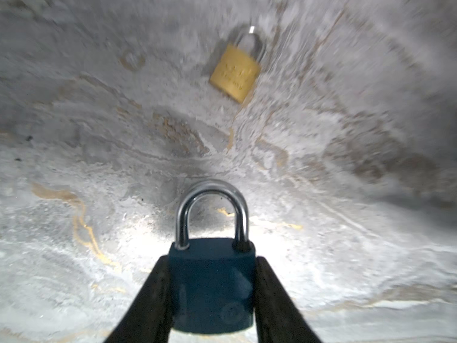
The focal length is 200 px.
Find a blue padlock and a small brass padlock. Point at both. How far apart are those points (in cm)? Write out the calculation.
Blue padlock: at (211, 265), depth ≈ 7.8 cm
Small brass padlock: at (237, 70), depth ≈ 12.0 cm
Difference across the image ≈ 8.8 cm
Depth difference = 12.0 - 7.8 = 4.2 cm
Total distance = √(difference across the image² + depth difference²) = √(8.8² + 4.2²) = 9.8 cm
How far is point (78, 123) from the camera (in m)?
0.124
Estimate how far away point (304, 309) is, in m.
0.154
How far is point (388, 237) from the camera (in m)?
0.156
